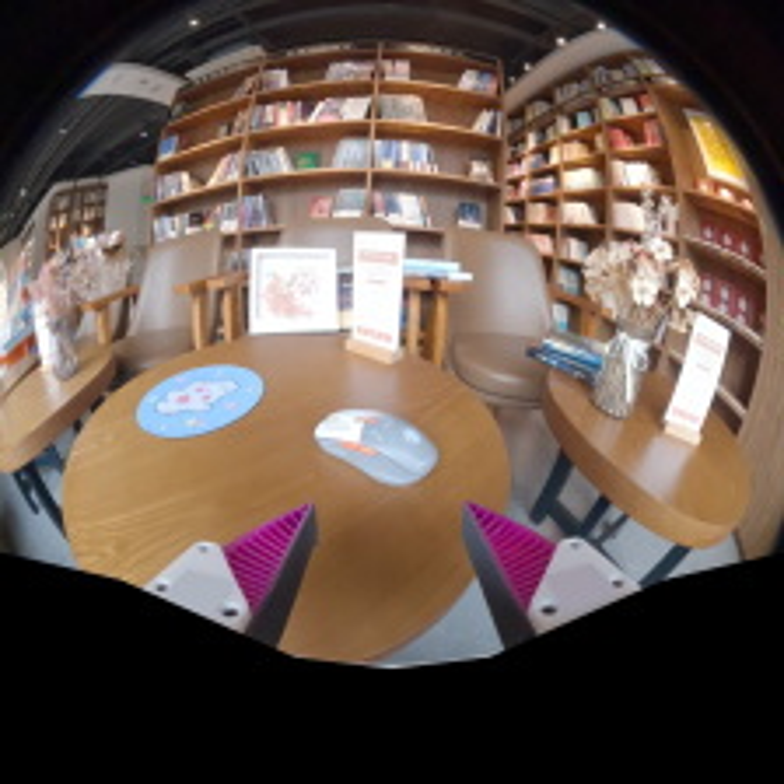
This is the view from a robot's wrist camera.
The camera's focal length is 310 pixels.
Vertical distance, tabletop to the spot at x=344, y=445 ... 19 millimeters
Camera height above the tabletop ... 207 millimeters
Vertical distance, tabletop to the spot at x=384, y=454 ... 24 millimeters
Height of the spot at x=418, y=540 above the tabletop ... 0 millimeters
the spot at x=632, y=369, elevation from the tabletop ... 89 millimeters
